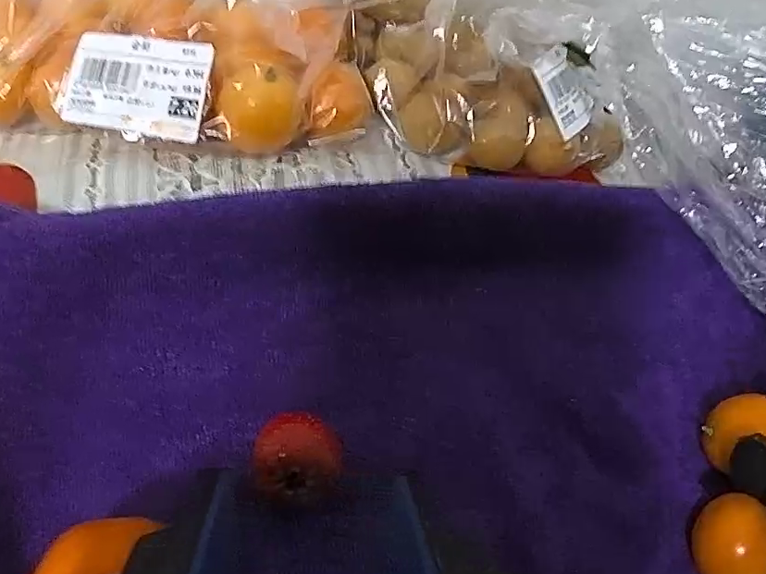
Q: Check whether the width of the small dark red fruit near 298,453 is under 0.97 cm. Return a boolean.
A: False
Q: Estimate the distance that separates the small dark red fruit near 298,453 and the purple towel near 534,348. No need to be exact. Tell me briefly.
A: roughly 9 cm
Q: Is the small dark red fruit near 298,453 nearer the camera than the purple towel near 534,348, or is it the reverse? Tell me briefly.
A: the small dark red fruit
